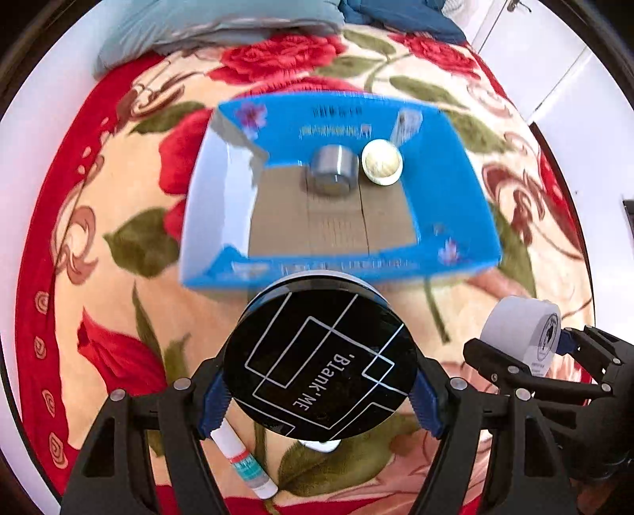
Input: Please report the distance between the lens and the full white tube at pixel [243, 459].
Output: 22.8 cm.
Input: Which one's nearer, the flat black jar at pixel [321, 364] or the round cream lid at pixel [382, 161]?
Output: The flat black jar.
Input: How far do you reckon the round cream lid at pixel [382, 161] is from the full white tube at pixel [243, 459]?
Output: 44.9 cm.
Input: Which object lies further away from the lens, the spot at pixel [119, 304] or the spot at pixel [286, 380]?
Output: The spot at pixel [119, 304].
Input: Find the distance between the open blue box at pixel [447, 158] and the camera.
Output: 27.8 cm.
Input: Is the spot at pixel [466, 256] more in the foreground than the spot at pixel [165, 229]? Reply YES or NO.
Output: YES.
